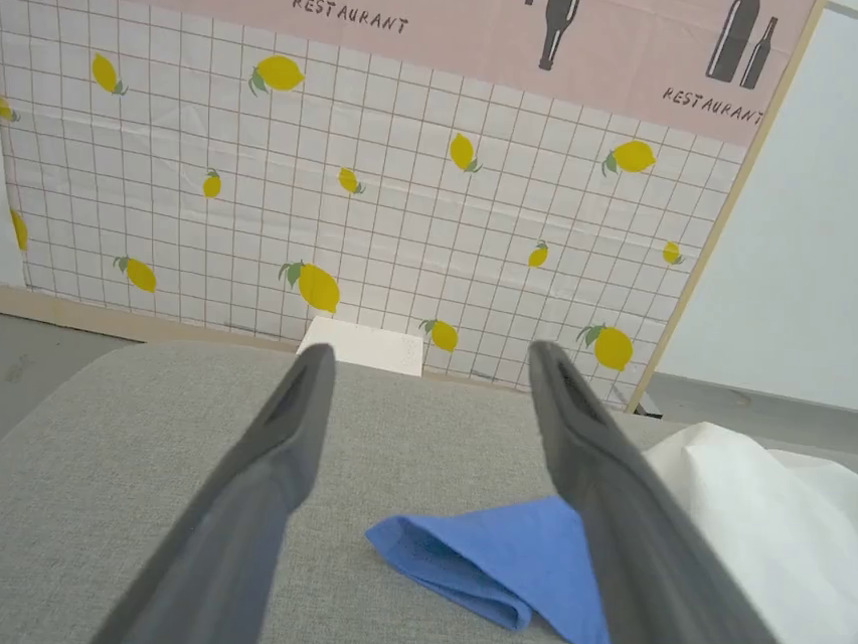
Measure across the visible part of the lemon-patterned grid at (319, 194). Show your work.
Actual size ≈ 124.8 cm
Opposite edges: (3, 131), (691, 268)
Apparent size = √((691 - 3)² + (268 - 131)²) = 702 px
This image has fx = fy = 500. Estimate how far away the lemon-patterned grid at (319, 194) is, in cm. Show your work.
Distance from the camera = focal length · actual size / apparent size = 500 · 124.8 / 702 = 88.9 cm
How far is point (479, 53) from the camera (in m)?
0.77
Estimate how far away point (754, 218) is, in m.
1.04
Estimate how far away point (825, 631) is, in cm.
23.9
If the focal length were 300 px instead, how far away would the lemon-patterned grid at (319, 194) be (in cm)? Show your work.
Distance from the camera = focal length · actual size / apparent size = 300 · 124.8 / 702 = 53.3 cm
